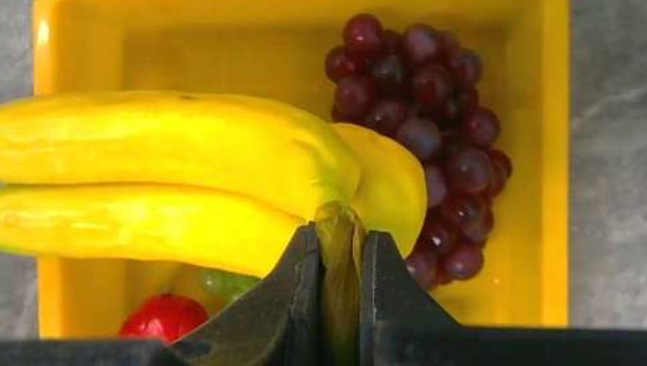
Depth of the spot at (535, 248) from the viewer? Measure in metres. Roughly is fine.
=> 0.26 m
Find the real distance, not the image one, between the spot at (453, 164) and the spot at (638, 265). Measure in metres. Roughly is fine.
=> 0.14 m
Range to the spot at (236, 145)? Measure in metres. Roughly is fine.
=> 0.20 m
